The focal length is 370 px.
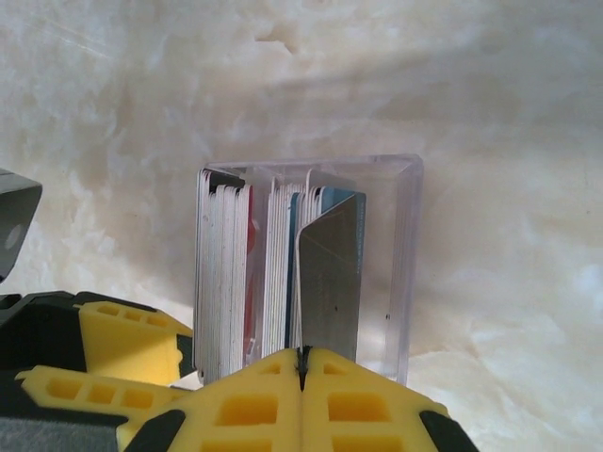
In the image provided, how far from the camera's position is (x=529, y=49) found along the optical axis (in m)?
0.14

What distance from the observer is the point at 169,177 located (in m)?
0.24

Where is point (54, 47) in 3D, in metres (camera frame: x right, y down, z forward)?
(-0.202, -0.149, 0.300)

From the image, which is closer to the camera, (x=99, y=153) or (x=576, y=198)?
(x=576, y=198)

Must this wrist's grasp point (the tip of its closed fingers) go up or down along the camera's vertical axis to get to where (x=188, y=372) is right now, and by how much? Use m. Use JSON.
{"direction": "down", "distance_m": 0.037}

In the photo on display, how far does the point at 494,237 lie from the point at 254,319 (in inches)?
4.09

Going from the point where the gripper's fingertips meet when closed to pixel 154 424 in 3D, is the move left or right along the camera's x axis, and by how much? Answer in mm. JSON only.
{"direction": "left", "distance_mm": 24}

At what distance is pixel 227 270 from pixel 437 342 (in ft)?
0.32

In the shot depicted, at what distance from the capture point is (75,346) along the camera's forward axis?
0.562 ft

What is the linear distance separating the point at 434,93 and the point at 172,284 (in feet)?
0.63

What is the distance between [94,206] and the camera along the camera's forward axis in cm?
28.2

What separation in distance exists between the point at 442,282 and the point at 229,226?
0.314 ft

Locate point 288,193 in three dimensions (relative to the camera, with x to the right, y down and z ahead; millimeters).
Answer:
(-5, -13, 133)

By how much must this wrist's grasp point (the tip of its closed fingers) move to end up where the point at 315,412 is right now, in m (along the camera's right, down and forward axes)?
(0.002, -0.004, -0.031)

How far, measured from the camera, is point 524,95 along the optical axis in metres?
0.15

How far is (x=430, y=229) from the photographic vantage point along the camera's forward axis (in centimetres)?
16.5

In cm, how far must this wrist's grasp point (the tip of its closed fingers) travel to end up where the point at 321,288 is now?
3.3

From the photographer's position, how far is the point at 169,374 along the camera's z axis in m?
0.18

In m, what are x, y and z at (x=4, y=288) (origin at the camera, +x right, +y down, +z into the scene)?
(-0.289, 0.057, 0.356)

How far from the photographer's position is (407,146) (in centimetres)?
16.9

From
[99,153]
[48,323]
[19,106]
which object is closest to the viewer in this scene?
[48,323]

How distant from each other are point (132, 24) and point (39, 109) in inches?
5.13

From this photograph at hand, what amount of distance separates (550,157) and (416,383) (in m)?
0.11

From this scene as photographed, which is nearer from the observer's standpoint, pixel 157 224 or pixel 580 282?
pixel 580 282

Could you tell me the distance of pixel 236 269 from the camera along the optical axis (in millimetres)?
145

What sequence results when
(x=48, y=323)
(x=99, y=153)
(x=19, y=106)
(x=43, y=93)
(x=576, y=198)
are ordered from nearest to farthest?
(x=576, y=198) < (x=48, y=323) < (x=99, y=153) < (x=43, y=93) < (x=19, y=106)
